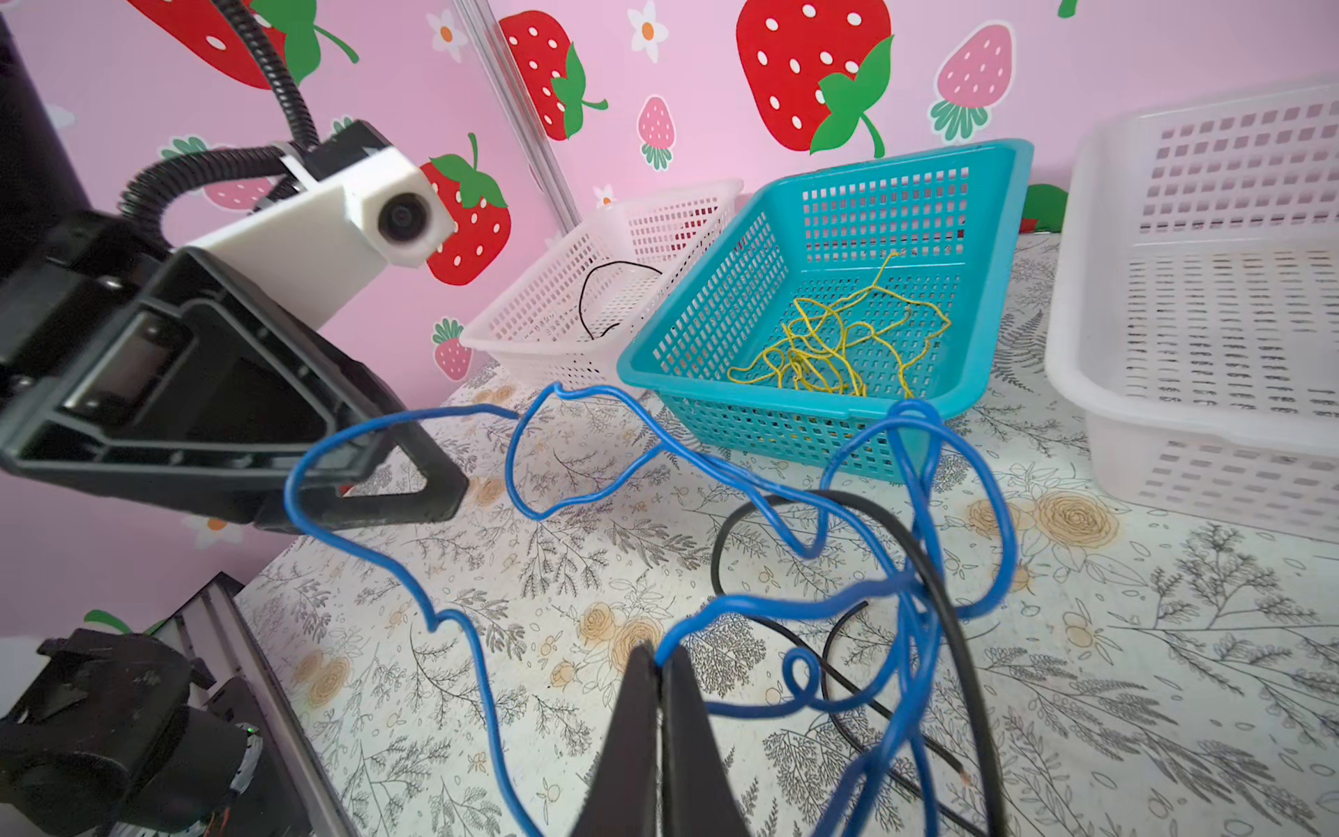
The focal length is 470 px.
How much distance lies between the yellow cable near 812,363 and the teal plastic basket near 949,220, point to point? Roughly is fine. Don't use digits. two hundred three millimetres
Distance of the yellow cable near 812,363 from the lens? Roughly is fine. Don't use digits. four hundred sixty-two millimetres
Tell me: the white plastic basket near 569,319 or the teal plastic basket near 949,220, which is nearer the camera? the teal plastic basket
